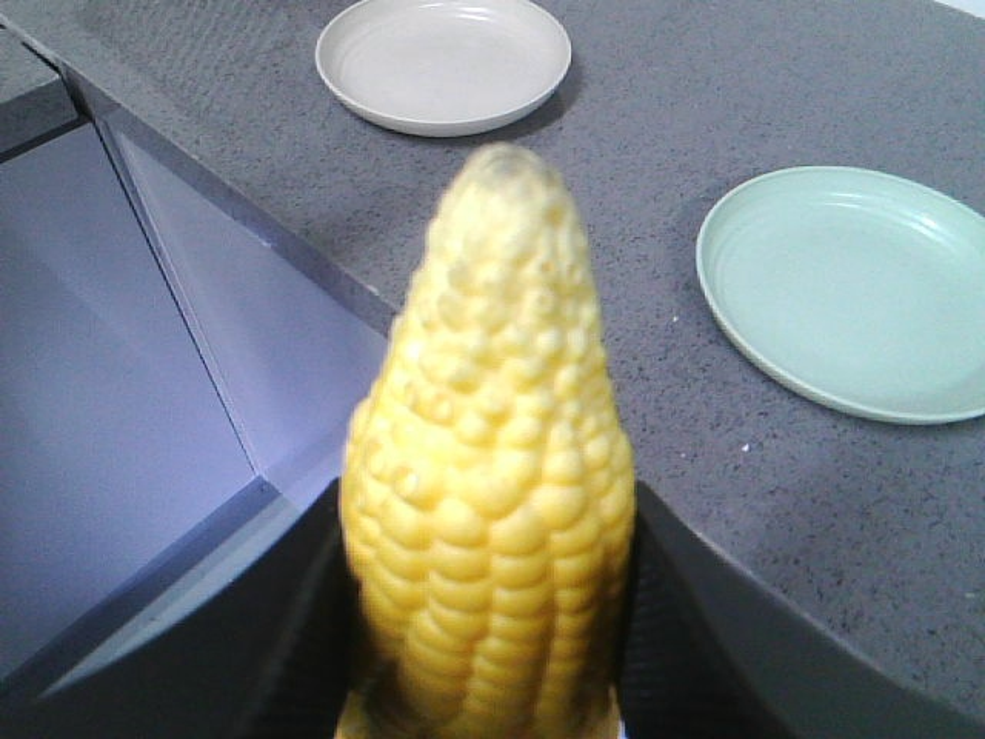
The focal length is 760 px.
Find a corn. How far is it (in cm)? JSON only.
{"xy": [487, 478], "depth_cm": 8.5}
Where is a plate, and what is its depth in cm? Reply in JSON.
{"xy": [842, 273], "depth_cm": 46.9}
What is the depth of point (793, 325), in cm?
43.8
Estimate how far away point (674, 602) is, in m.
0.08
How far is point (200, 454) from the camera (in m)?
1.05
